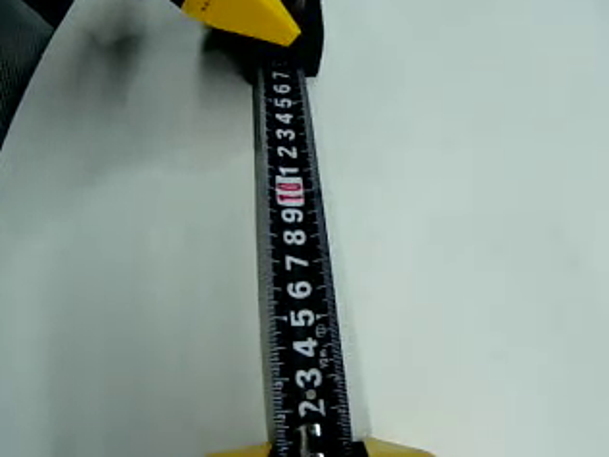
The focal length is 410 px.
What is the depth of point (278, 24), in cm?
14.9
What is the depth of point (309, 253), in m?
0.141
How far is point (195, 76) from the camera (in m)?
0.203
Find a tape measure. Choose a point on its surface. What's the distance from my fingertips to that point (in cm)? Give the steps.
Where the fingertips would meet: at (317, 440), depth ~ 12.5 cm
Tape measure: at (313, 432), depth ~ 11.5 cm
Ahead = object depth - fingertip depth = 11.5 - 12.5 = -1.0 cm
Right of the fingertips ~ -0.2 cm
Down from the fingertips ~ -0.8 cm
Distance = sqrt(ahead**2 + right**2 + down**2) = sqrt((-1.0)**2 + (-0.2)**2 + (-0.8)**2) = 1.3 cm
